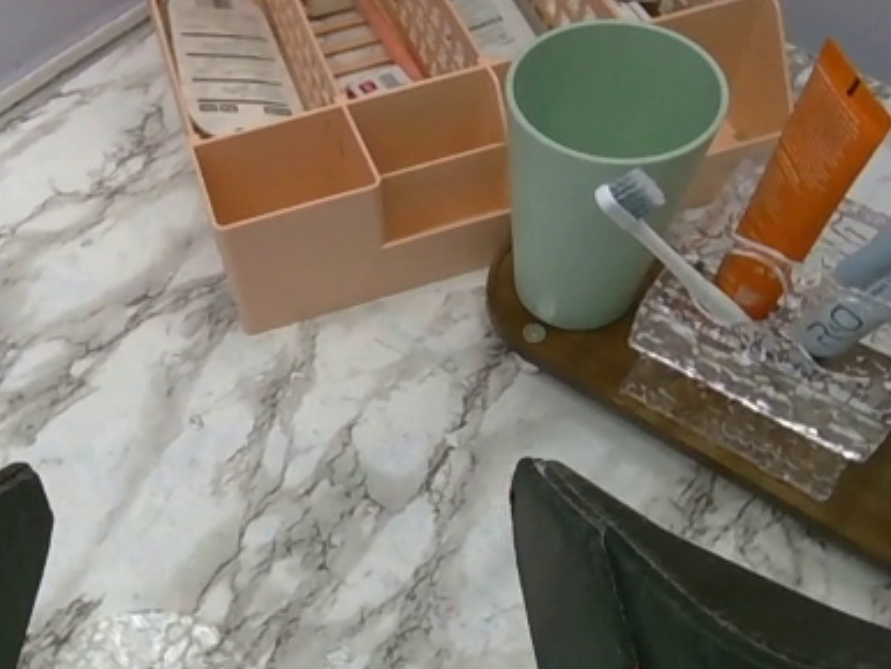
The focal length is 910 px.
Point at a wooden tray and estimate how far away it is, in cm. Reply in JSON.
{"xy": [875, 512], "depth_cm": 38.7}
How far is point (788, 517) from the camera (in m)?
0.42
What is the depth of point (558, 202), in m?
0.37
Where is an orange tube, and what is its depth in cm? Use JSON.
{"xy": [834, 130], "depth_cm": 32.8}
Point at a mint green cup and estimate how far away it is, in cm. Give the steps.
Pixel: (607, 96)
Edge pixels: (519, 297), (649, 25)
Span in the image = √((649 - 519)² + (297 - 25)²) = 301 px
Physical span ≈ 13.4 cm
Depth = focal length · physical span / span in the image = 910 · 13.4 / 301 = 40.5 cm
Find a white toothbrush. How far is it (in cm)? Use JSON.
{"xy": [632, 195], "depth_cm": 29.8}
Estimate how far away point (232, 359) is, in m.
0.50
